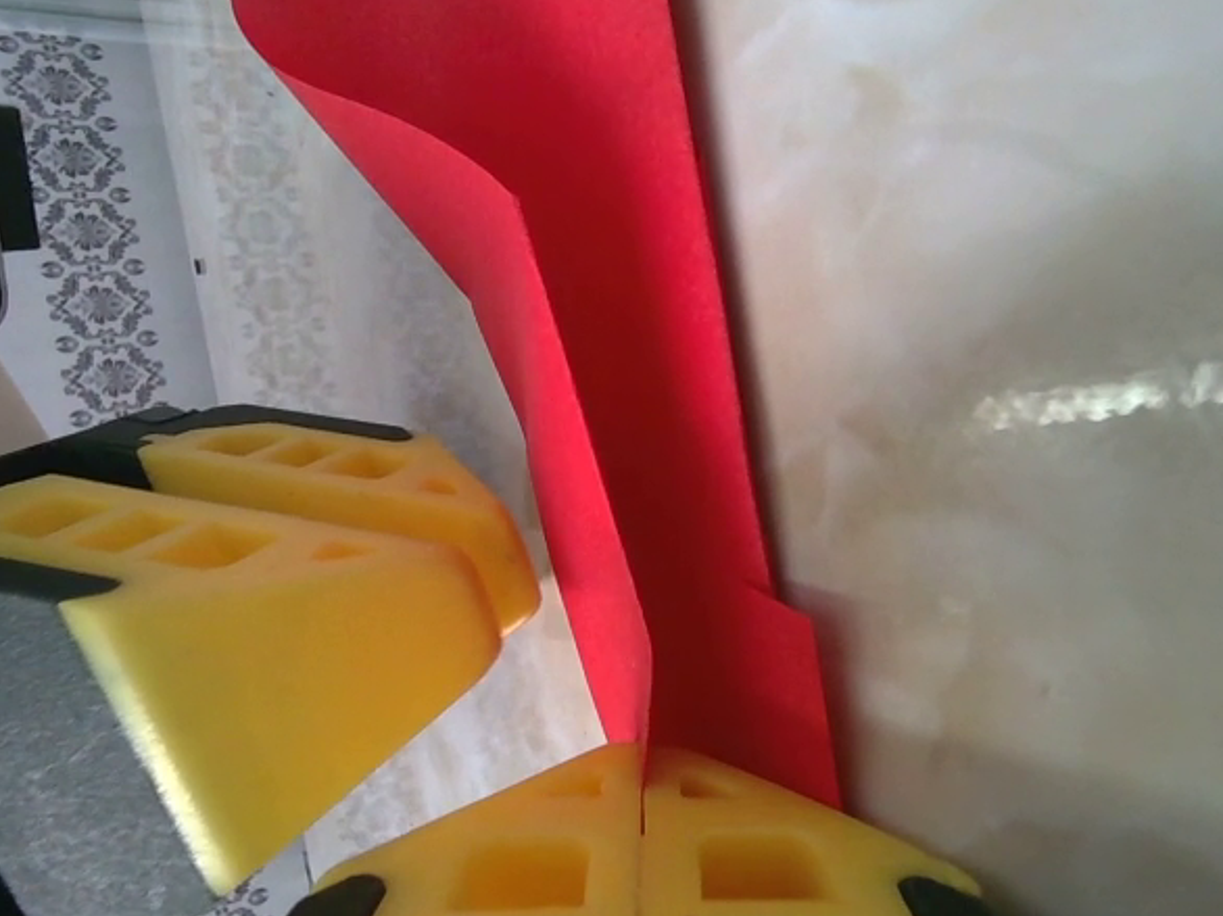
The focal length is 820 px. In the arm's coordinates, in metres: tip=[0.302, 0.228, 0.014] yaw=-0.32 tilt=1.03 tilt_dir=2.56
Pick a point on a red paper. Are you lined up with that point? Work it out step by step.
Red paper: at (506, 101)
Where the gripper would land, going straight down: (649, 786)
Offset right in the picture: about -0.029 m
Offset up in the picture: about 0.078 m
Picture right, in the arm's axes = (cos(yaw), sin(yaw)) = (cos(-0.32), sin(-0.32)) = (0.949, -0.315)
Picture up, in the arm's axes = (-sin(yaw), cos(yaw)) = (0.315, 0.949)
Move = offset right * picture right + offset up * picture up = -0.029 * (0.949, -0.315) + 0.078 * (0.315, 0.949) = (-0.003, 0.083) m
Target = tip + move = (0.302, 0.228) + (-0.003, 0.083) = (0.299, 0.311) m
Distance to move = sqrt((-0.003)^2 + 0.083^2) = 0.083 m
Lined up (within 0.02 m)? 0.083 >= 0.02, so no
